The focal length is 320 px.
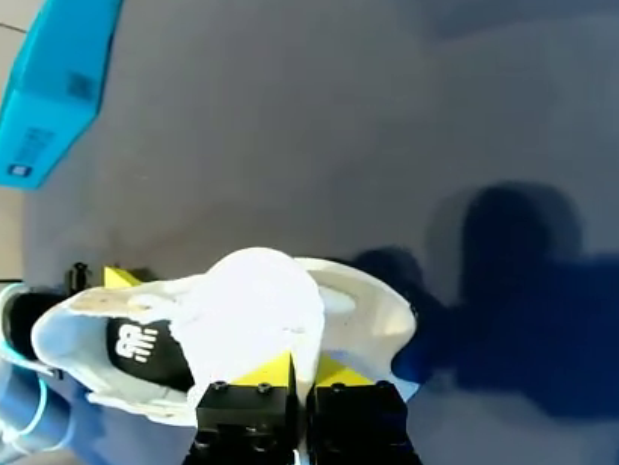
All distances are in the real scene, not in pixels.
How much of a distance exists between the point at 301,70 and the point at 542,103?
16.5cm

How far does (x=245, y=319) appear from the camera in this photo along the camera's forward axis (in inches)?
4.75

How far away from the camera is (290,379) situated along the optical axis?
0.306 feet

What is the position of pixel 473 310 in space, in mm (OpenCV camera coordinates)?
(90, 42, 154)

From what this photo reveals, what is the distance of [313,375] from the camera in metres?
0.096

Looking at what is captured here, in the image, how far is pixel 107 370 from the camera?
218 millimetres

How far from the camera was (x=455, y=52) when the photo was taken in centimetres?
16.1

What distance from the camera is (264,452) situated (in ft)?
0.213

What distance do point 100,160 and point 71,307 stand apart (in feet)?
0.763

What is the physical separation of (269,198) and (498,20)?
203 mm

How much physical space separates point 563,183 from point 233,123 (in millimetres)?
234

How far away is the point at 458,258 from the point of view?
16.0cm

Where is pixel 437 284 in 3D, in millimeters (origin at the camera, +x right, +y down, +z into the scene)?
(71, 29, 165)

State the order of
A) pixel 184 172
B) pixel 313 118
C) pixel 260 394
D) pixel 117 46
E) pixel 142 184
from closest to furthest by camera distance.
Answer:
pixel 260 394 → pixel 313 118 → pixel 184 172 → pixel 142 184 → pixel 117 46

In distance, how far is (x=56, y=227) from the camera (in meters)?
0.430

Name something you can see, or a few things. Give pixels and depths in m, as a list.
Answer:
- tongue [254,308]: 0.120 m

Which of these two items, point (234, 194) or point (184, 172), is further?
point (184, 172)

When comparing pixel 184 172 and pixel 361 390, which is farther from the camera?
pixel 184 172
